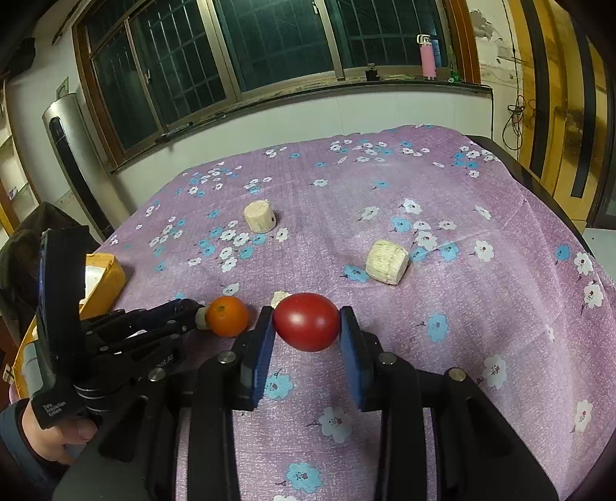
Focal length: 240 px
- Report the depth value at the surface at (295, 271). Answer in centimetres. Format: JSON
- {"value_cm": 22.1}
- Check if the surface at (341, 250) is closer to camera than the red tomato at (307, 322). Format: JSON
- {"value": false}
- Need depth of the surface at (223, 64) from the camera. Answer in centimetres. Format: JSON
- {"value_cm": 96.1}
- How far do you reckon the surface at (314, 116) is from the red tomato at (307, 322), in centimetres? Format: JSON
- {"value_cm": 116.4}
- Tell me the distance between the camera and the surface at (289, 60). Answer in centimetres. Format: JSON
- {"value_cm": 95.0}
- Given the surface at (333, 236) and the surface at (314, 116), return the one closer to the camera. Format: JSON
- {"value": "surface at (333, 236)"}
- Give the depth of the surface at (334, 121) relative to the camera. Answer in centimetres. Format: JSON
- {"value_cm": 102.1}
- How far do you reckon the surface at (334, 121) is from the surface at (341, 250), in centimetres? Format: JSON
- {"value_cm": 103.0}
